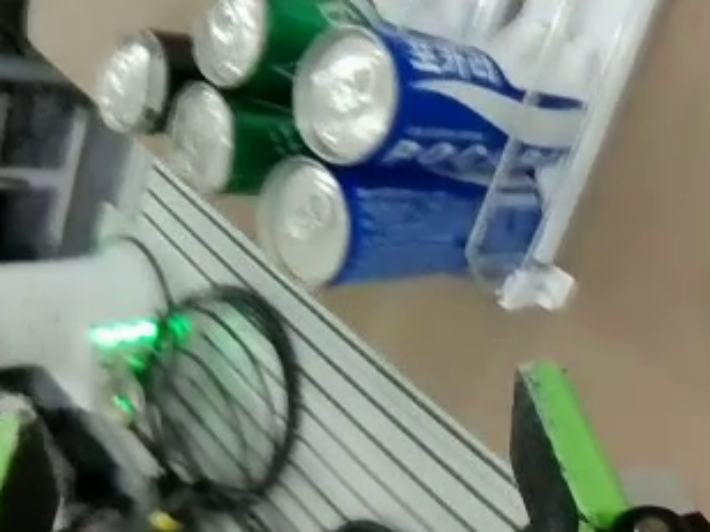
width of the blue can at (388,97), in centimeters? Roughly 5.4 centimeters.
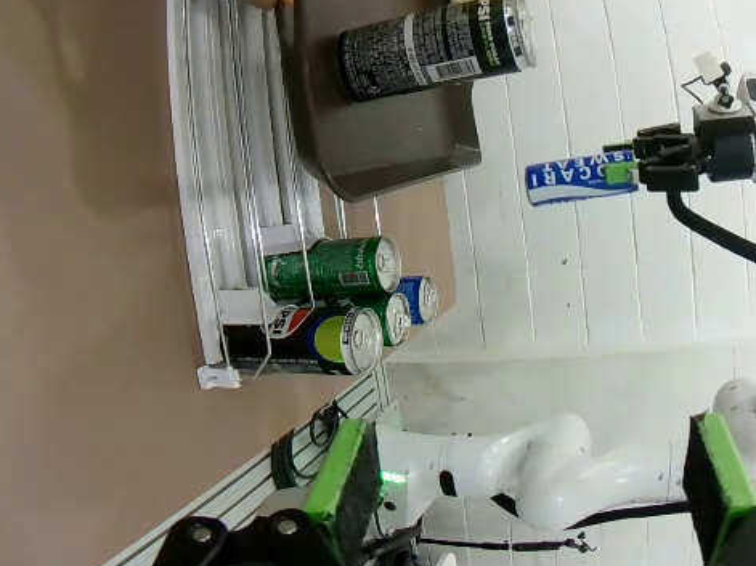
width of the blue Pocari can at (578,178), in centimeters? Roughly 4.7 centimeters.
